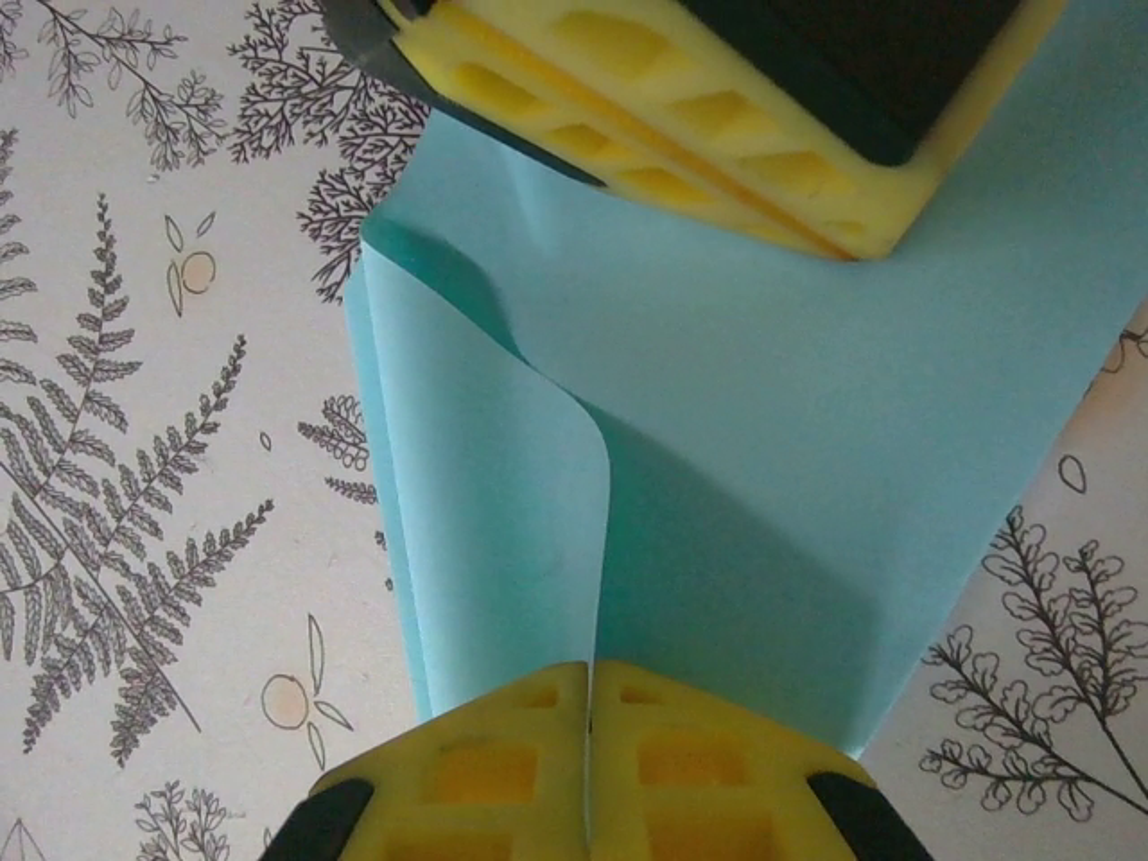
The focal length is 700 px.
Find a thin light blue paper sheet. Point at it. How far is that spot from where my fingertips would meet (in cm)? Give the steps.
Where the fingertips would meet: pixel (588, 696), depth ≈ 9.3 cm
Thin light blue paper sheet: pixel (723, 461), depth ≈ 9.5 cm
Forward = object depth - fingertip depth = 9.5 - 9.3 = 0.2 cm
Right of the fingertips ≈ 1.8 cm
Down from the fingertips ≈ -3.1 cm
Distance = √(forward² + right² + down²) = √(0.2² + 1.8² + (-3.1)²) = 3.6 cm
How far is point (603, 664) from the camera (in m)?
0.088
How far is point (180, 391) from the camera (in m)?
0.119
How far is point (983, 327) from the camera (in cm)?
8.8
